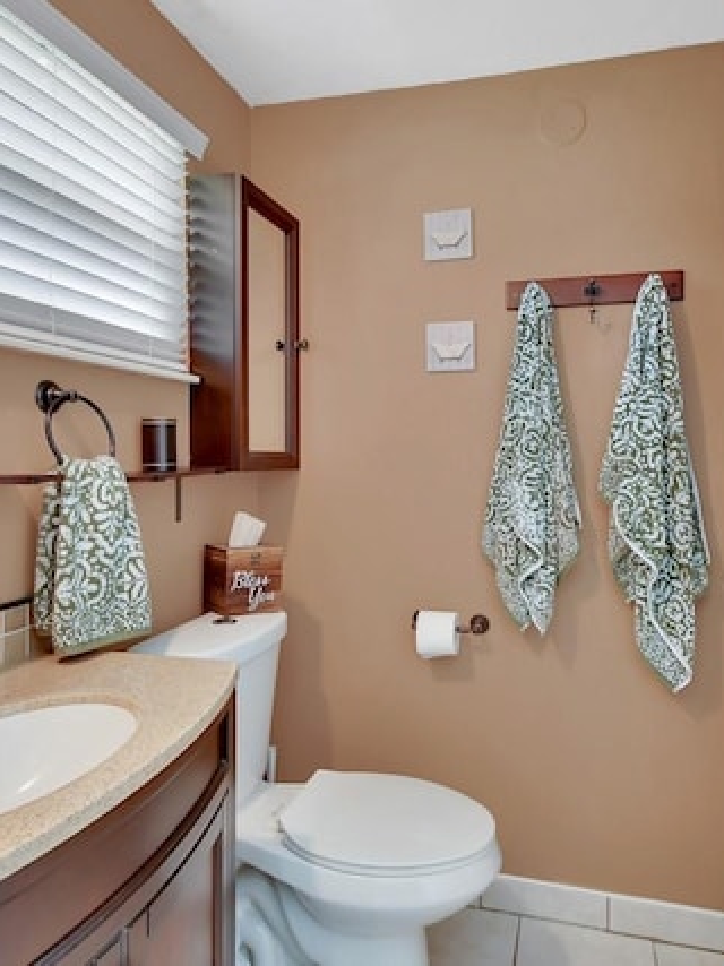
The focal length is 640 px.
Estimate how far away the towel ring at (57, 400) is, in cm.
123.7
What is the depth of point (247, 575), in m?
1.697
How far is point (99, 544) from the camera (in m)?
1.199
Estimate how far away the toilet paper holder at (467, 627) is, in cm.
183.4
